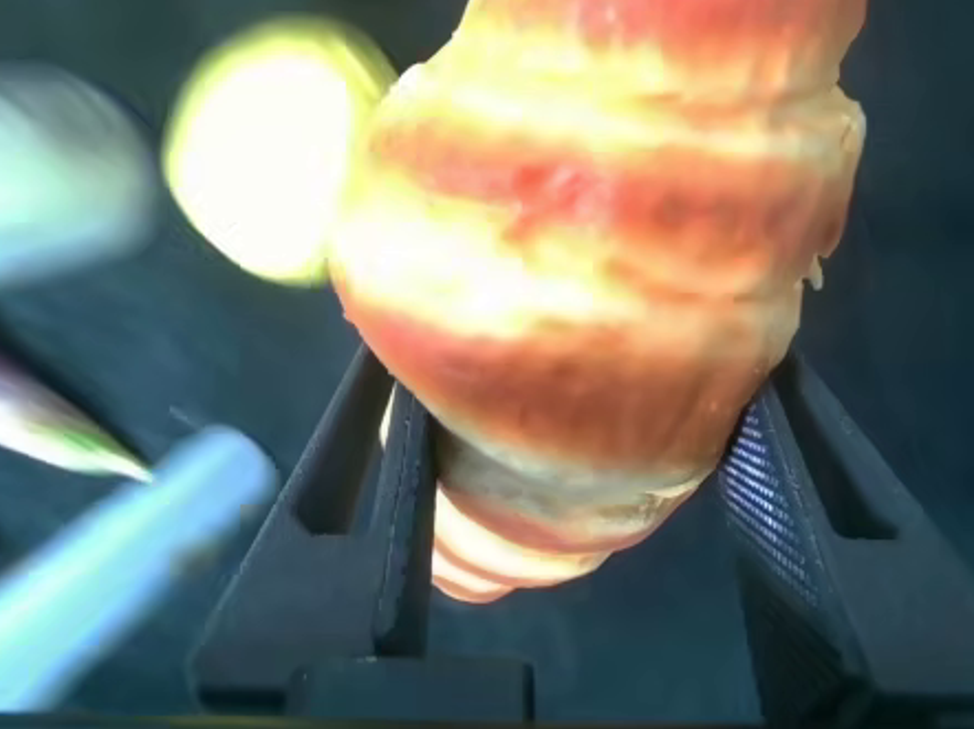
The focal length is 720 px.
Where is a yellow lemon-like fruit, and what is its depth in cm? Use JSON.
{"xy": [285, 91], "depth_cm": 20.4}
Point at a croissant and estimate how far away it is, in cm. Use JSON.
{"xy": [598, 197], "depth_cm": 7.4}
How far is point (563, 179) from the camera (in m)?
0.075
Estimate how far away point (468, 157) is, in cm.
7.9
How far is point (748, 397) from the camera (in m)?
0.091
